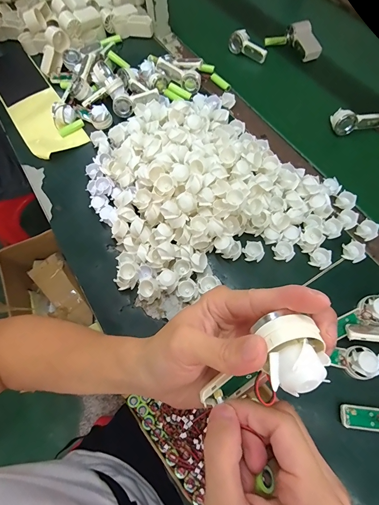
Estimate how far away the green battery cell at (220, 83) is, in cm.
58.5
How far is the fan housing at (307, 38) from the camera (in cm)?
61.8
